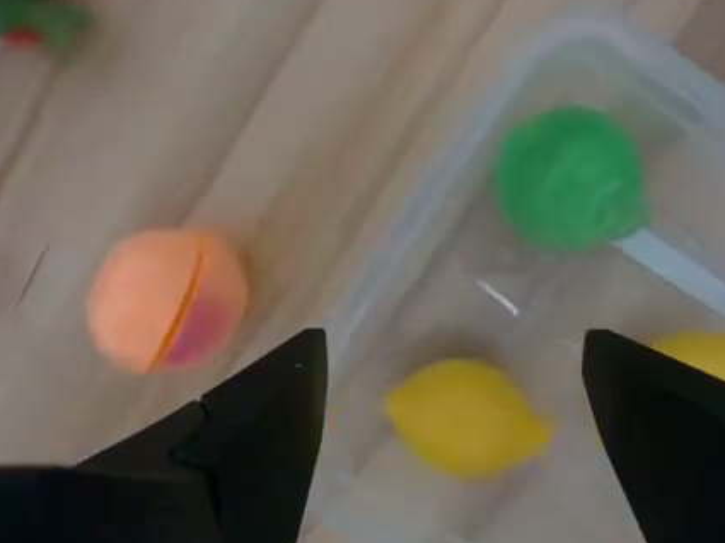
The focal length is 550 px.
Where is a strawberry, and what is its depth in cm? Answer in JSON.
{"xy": [21, 0], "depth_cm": 18.1}
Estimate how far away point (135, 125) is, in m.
0.211
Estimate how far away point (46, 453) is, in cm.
23.4
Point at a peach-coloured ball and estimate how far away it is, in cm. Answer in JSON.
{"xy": [166, 297], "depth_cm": 18.4}
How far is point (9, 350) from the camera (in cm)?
22.5
